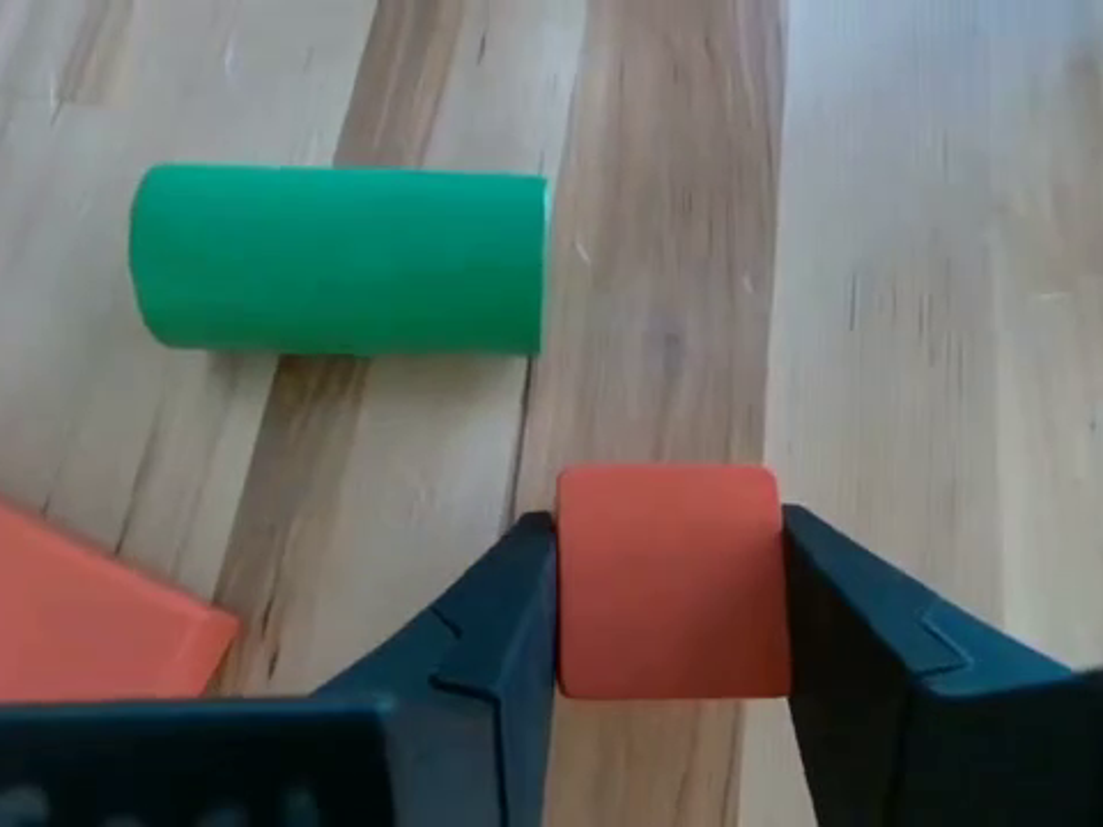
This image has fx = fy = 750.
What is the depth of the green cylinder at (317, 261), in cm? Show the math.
Real size ≈ 6.1 cm
Edge pixels: (129, 256), (542, 267)
Apparent size = √((542 - 129)² + (267 - 256)²) = 413 px
Depth = focal length · real size / apparent size = 750 · 6.1 / 413 = 11.1 cm
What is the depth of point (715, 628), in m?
0.093
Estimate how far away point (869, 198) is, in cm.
15.2
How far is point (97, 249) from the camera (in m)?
0.137
